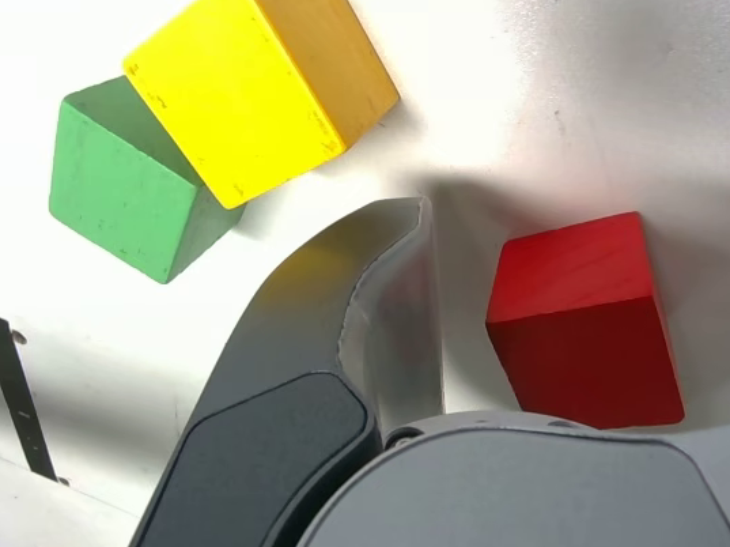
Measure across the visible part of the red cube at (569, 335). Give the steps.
Physical span ≈ 4.0 cm
Edge pixels: (496, 352), (662, 315)
Span in pixels = √((662 − 496)² + (352 − 315)²) = 170 px
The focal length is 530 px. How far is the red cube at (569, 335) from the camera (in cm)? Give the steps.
Distance = focal length × physical span ÷ span in pixels = 530 × 4.0 ÷ 170 = 12.5 cm
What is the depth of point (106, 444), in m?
0.30
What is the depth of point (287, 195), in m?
0.17
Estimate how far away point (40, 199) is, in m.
0.21
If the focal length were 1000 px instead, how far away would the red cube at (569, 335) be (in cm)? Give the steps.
Distance = focal length × physical span ÷ span in pixels = 1000 × 4.0 ÷ 170 = 23.5 cm
